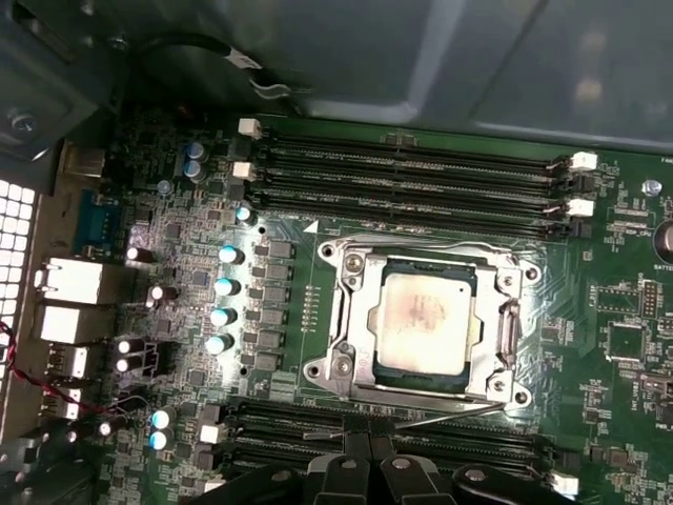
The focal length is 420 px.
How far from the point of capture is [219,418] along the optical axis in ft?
0.568

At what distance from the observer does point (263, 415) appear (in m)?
0.187

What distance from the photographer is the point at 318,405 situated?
19.0cm

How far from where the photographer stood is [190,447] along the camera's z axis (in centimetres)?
19.0

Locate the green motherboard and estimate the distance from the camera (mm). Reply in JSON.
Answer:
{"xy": [305, 242], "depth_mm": 196}

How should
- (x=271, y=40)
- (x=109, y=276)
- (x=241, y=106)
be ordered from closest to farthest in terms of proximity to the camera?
(x=271, y=40), (x=109, y=276), (x=241, y=106)

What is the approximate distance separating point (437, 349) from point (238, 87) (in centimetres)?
14.5

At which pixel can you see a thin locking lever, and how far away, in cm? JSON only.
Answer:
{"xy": [422, 420], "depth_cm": 18.6}

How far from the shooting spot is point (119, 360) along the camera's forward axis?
0.194 metres

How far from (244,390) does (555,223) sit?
0.160m

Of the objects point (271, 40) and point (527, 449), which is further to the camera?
point (527, 449)

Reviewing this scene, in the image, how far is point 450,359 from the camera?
0.182m

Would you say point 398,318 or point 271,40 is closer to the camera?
point 271,40

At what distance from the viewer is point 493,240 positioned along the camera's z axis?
192 millimetres

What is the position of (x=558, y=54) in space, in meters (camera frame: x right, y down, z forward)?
(0.072, -0.066, 0.133)

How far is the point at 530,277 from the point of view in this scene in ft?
0.628

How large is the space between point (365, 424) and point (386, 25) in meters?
0.132

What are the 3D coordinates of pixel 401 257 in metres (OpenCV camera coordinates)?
(0.029, 0.000, 0.188)

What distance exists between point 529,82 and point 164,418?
20.3cm

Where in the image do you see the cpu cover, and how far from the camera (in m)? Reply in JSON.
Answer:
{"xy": [363, 317], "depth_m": 0.186}
